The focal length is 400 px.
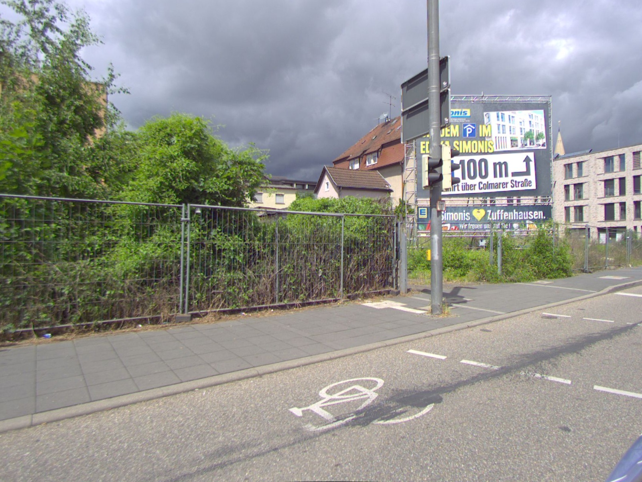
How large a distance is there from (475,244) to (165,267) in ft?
46.2

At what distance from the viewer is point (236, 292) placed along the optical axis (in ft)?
25.1

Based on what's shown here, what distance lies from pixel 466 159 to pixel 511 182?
222cm

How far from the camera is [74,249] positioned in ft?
24.9

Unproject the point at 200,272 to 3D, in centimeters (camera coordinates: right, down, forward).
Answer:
(-214, 53, 714)

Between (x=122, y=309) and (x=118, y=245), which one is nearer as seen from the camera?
(x=122, y=309)

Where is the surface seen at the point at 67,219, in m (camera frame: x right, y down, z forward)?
(-5.07, -0.41, 8.14)

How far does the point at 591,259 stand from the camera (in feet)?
57.4

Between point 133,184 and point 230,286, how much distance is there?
3.02 m

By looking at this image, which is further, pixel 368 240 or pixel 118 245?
pixel 368 240

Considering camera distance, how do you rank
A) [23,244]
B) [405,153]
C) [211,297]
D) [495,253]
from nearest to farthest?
[23,244], [211,297], [495,253], [405,153]

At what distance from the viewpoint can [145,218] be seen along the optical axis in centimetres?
779

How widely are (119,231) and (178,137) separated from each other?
2.07 m

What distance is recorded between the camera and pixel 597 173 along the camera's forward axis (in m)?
58.0

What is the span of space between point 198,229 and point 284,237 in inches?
66.6

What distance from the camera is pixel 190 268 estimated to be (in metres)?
7.28

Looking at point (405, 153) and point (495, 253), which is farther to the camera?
point (405, 153)

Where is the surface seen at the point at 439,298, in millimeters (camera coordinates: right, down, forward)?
(2808, 1298, 9323)

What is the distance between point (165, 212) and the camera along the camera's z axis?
7574 millimetres

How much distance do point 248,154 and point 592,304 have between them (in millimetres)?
8257

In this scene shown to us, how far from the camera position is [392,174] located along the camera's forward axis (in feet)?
123

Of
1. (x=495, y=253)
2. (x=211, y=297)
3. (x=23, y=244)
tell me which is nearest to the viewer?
(x=23, y=244)

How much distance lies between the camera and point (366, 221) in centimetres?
976
